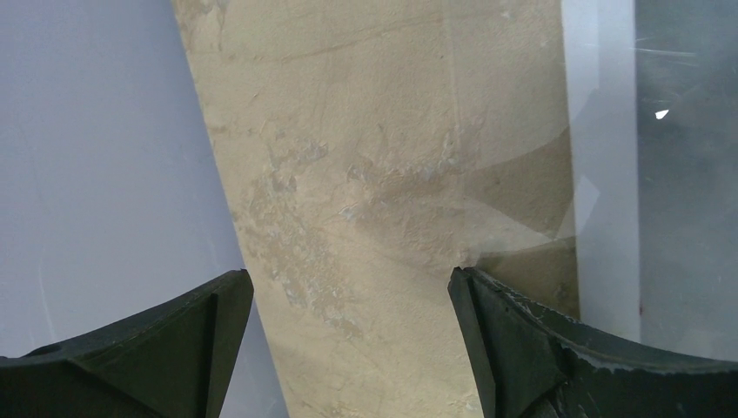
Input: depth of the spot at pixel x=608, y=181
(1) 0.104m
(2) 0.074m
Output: (1)
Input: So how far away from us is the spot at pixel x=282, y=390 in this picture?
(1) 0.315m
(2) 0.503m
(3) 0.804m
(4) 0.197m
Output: (1)
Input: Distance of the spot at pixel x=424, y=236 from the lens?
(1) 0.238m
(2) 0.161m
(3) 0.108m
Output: (2)
